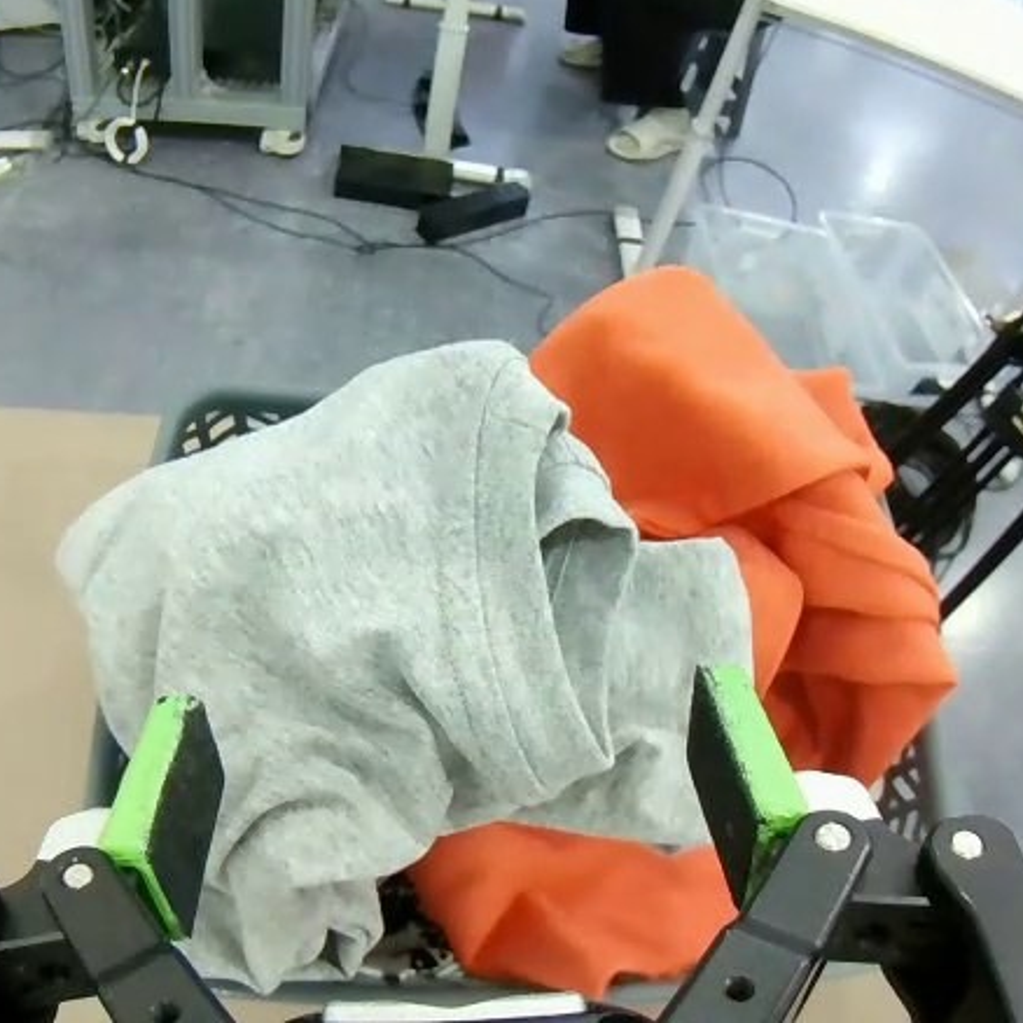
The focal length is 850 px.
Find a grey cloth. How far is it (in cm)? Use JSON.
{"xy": [421, 620], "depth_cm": 19.2}
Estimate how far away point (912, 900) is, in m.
0.085
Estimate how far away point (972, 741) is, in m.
1.416
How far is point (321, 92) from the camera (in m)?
2.156
